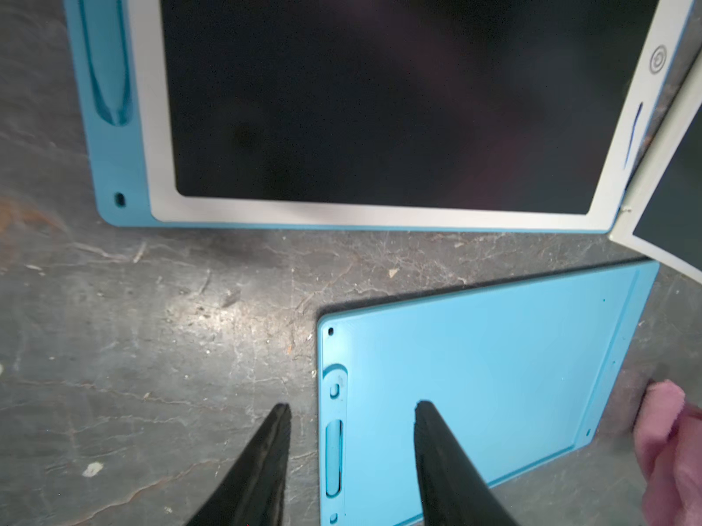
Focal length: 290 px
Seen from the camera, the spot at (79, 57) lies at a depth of 90 millimetres.
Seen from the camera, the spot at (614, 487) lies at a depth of 386 millimetres.
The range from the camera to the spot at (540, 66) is 144 millimetres.
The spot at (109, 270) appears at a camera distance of 113 millimetres.
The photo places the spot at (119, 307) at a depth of 119 millimetres.
